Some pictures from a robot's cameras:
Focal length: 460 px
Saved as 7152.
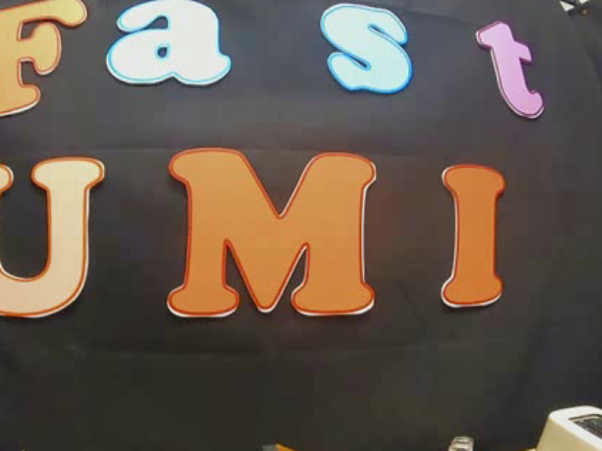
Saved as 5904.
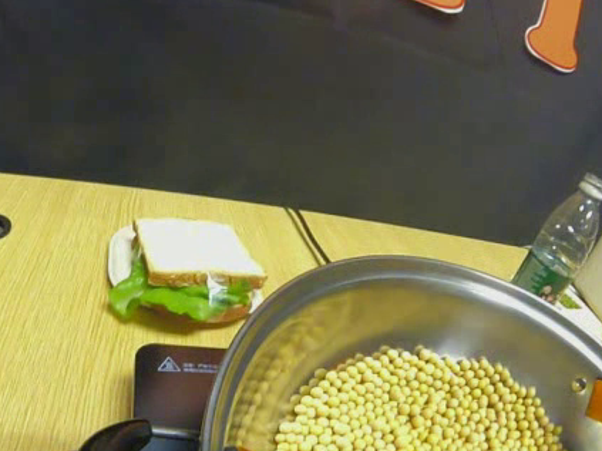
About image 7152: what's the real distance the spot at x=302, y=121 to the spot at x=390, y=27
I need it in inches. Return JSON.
{"value_in": 13.9}

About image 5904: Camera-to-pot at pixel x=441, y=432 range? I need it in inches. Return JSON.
{"value_in": 7.3}

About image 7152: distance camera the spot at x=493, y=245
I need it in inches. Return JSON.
{"value_in": 34.5}

